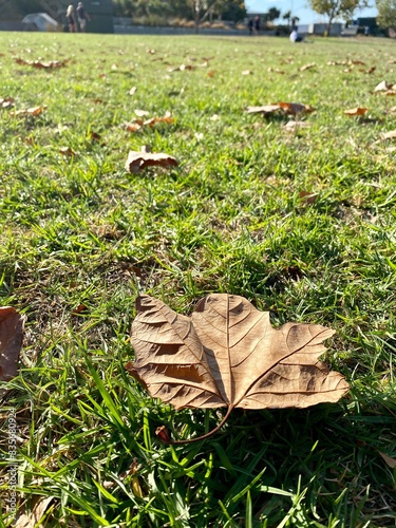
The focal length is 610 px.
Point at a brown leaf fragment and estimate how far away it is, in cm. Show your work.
Position in the image: (229, 357)
Edges: (132, 340), (343, 378)
Span in the image = √((343 − 132)² + (378 − 340)²) = 214 px
Physical span ≈ 17.5 cm
Depth = focal length × physical span ÷ span in the image = 610 × 17.5 ÷ 214 = 49.9 cm
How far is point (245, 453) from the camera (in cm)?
48.4
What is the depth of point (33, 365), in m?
0.538
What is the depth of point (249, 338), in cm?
50.6
